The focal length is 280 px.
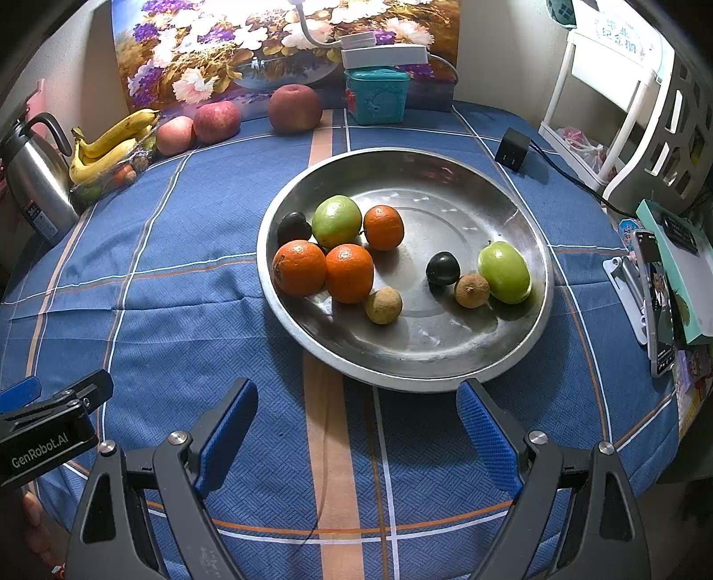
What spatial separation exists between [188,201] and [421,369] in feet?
1.00

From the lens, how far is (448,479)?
141 millimetres

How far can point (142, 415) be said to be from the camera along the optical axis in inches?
6.11

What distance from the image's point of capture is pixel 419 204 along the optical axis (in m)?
0.25

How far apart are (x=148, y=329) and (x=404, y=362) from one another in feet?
0.70

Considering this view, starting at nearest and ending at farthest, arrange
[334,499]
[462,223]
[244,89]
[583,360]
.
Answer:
[334,499], [583,360], [462,223], [244,89]

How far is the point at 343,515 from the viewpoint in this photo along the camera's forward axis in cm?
13.2

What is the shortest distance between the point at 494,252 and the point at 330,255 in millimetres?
122

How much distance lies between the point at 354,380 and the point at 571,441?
0.595 ft

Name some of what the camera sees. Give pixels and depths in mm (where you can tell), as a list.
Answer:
- kettle [35, 178]
- metal plate [445, 357]: 177 mm
- desk [178, 290]: 208 mm

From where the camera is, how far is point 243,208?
0.801 ft

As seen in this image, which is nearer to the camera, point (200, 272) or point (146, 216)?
point (200, 272)

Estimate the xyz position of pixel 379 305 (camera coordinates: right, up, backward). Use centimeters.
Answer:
(1.6, 0.1, -17.8)

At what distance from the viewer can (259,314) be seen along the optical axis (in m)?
0.19

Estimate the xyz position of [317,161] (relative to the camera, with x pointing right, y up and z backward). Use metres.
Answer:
(-0.042, 0.164, -0.277)

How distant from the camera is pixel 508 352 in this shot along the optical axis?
0.493 feet

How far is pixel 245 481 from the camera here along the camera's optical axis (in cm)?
14.1

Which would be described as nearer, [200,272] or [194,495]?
[194,495]
